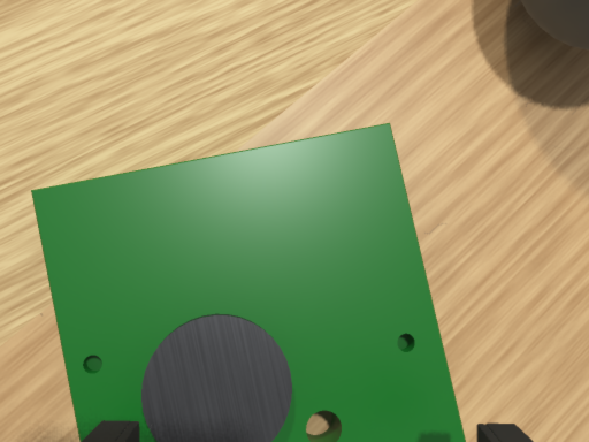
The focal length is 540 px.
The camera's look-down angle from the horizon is 80°.
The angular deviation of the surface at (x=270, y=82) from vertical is 90°.
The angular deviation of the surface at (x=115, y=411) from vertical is 90°.
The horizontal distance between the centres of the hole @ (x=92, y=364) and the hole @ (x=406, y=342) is 10cm.
